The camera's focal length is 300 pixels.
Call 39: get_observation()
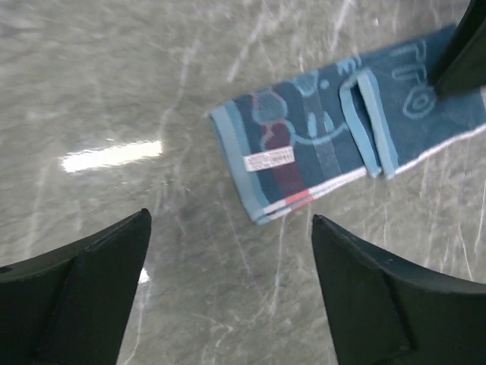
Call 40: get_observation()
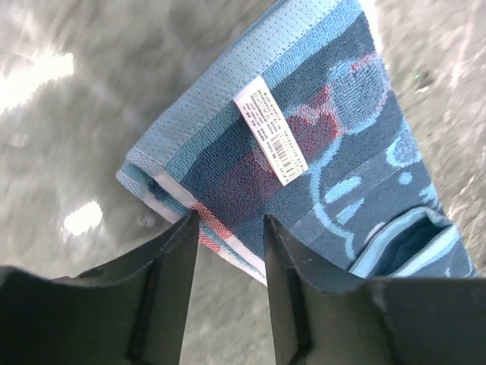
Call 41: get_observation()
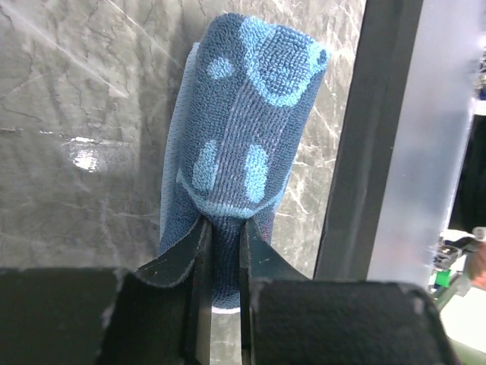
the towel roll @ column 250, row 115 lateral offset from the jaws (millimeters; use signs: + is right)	+9
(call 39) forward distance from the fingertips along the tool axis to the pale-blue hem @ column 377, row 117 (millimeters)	180
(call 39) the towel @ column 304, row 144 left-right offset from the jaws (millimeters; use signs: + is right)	+69
